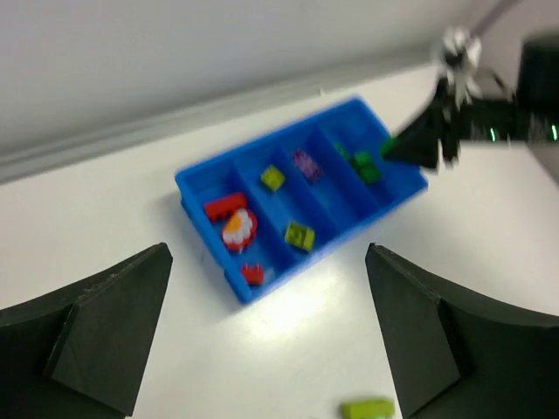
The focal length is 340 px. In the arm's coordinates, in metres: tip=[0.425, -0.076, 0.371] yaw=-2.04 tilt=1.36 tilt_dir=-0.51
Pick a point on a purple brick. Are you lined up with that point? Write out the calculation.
Purple brick: at (303, 161)
Spot straight below the gripper: (222, 346)
Offset right in the picture ≈ 0.112 m
Offset up in the picture ≈ 0.289 m
Picture right, in the arm's axes = (cos(yaw), sin(yaw)) = (cos(-2.04), sin(-2.04)) = (-0.452, -0.892)
Picture up, in the arm's axes = (-sin(yaw), cos(yaw)) = (0.892, -0.452)
Move = offset right × picture right + offset up × picture up = 0.112 × (-0.452, -0.892) + 0.289 × (0.892, -0.452) = (0.207, -0.231) m
Target = tip + move = (0.425, -0.076) + (0.207, -0.231) = (0.632, -0.307) m
Length of the move = √(0.207² + (-0.231)²) = 0.310 m
Lined up (within 0.02 m)? 0.310 ≥ 0.02, so no
